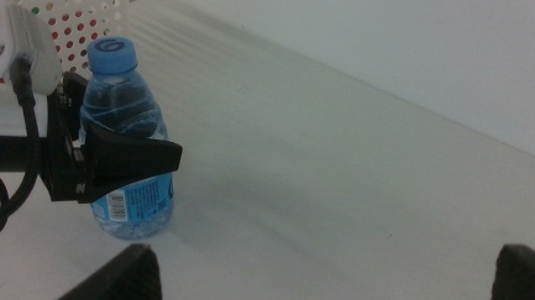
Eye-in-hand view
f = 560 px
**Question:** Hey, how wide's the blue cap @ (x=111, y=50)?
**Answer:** 31 mm

